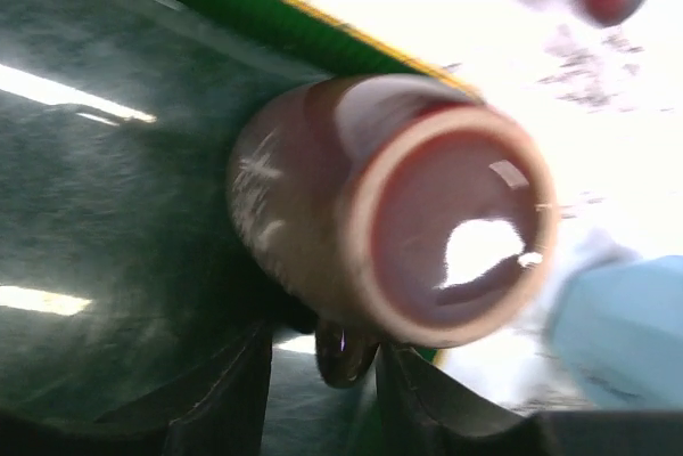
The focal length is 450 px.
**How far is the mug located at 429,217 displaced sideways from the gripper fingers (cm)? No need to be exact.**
Roughly 2 cm right for the mug located at 429,217.

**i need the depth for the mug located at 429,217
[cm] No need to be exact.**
About 9 cm.

